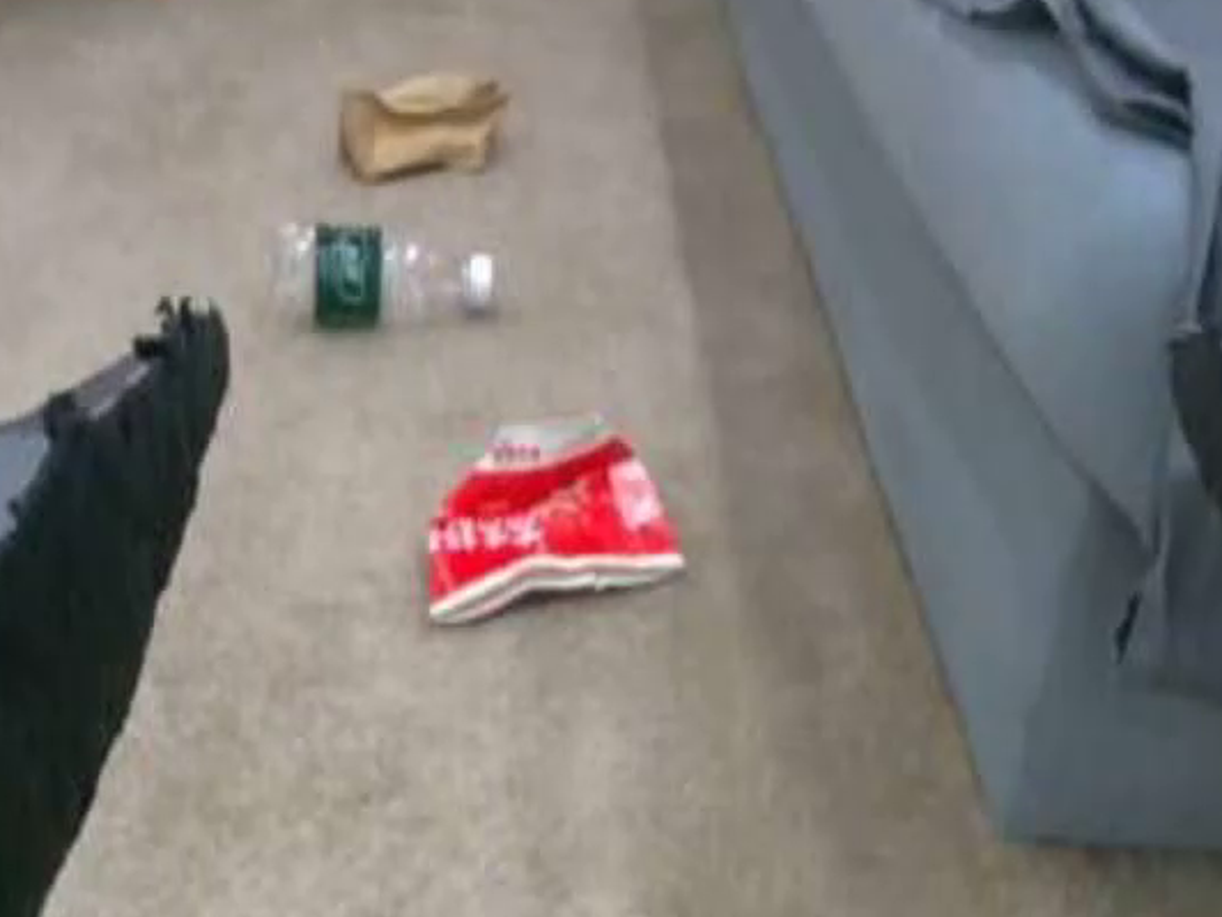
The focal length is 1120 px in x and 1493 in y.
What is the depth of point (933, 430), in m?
0.71
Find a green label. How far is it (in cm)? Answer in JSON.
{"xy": [347, 279], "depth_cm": 90.5}
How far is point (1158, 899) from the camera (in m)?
0.59
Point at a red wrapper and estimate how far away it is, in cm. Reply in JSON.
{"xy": [550, 522], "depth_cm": 72.9}
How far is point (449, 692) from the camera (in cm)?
65.2
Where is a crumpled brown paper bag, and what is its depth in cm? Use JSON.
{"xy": [419, 127], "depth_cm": 117.0}
